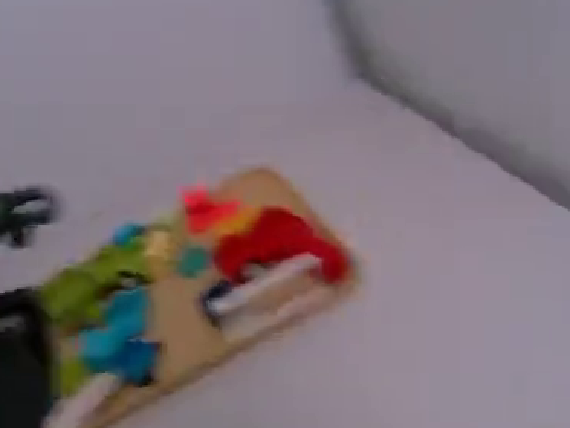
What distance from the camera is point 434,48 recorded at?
25.57 inches

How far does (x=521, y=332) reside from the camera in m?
0.43

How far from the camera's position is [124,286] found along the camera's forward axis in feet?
2.08

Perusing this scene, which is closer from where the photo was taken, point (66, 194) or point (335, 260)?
point (335, 260)

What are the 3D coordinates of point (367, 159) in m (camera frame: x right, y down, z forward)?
(0.091, -0.060, 0.689)

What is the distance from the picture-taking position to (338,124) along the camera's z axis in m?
0.78

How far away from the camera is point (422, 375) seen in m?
0.43

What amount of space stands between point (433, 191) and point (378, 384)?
9.05 inches

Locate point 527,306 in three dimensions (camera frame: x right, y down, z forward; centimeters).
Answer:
(17.8, 6.9, 45.2)

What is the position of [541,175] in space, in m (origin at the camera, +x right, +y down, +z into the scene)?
(0.234, -0.035, 0.571)

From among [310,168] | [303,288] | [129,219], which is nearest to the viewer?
[303,288]

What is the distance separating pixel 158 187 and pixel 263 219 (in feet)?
0.88

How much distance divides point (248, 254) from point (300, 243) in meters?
0.05

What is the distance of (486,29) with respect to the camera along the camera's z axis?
21.50 inches

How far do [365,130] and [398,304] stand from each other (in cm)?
29.9

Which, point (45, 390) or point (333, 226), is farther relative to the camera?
point (333, 226)

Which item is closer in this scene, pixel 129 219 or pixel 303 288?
pixel 303 288

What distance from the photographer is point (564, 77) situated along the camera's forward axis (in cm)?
47.8

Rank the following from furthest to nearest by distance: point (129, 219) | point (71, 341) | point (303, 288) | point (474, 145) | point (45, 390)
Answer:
1. point (129, 219)
2. point (474, 145)
3. point (71, 341)
4. point (303, 288)
5. point (45, 390)

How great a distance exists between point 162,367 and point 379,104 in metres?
0.44

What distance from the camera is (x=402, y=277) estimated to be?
52.0cm

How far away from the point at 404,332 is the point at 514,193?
18.0 cm

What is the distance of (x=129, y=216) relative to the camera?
79.4 centimetres
